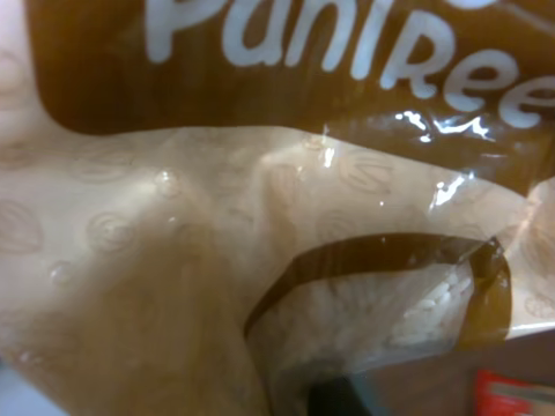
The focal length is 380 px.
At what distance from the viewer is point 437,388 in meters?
0.581

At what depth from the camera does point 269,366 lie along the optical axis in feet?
0.234

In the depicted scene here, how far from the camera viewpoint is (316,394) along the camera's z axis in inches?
2.44

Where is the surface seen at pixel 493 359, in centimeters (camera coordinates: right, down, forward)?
(33.2, 23.4, 56.2)

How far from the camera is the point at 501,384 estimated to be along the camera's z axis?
511 mm

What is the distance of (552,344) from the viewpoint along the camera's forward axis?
0.533 m

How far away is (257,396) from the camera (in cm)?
6.2

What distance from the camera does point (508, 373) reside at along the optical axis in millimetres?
539

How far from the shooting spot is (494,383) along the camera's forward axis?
518 millimetres

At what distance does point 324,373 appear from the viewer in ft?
0.223
